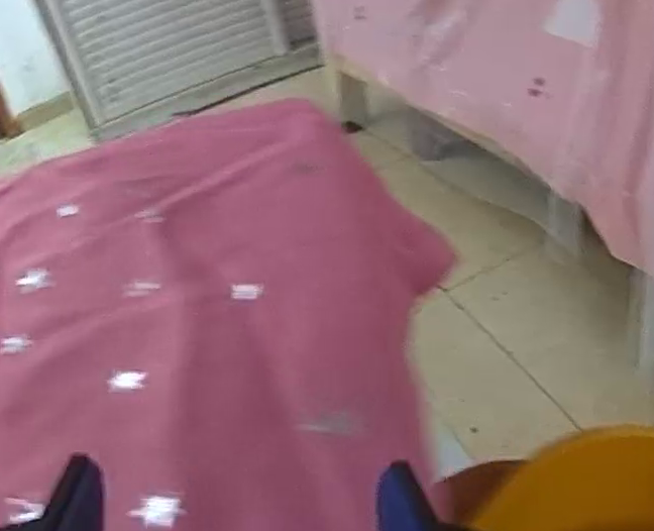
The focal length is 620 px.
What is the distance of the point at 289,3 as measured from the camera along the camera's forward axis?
7.156 feet

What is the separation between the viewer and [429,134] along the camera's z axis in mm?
1647

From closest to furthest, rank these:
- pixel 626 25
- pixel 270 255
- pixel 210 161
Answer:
pixel 270 255
pixel 210 161
pixel 626 25

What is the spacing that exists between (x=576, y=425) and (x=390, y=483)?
1000 millimetres

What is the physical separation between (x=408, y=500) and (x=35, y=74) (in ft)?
9.06

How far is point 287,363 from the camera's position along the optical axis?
184mm

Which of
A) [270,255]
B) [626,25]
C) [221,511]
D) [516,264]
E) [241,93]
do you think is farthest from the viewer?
[241,93]

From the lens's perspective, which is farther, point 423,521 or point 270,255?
point 270,255

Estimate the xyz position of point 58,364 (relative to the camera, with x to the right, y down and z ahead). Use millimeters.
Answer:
(-92, 33, 198)

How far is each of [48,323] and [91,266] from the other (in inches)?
1.28

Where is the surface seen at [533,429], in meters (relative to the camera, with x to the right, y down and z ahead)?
(0.361, 0.271, 1.003)

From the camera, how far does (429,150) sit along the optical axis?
1660 millimetres

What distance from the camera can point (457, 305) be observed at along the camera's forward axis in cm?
124.9

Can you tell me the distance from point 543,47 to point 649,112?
260 millimetres

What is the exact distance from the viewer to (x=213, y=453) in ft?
0.53

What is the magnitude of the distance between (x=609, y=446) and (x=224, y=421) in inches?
7.60

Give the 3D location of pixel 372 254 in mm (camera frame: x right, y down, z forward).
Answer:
(17, -4, 227)

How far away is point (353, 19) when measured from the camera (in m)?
1.52

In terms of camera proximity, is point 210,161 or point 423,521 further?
point 210,161

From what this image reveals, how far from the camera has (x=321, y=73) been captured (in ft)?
7.40

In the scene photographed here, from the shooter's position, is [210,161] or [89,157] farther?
[89,157]

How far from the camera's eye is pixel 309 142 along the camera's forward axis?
28.3 centimetres

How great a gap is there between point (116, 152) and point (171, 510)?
215 millimetres
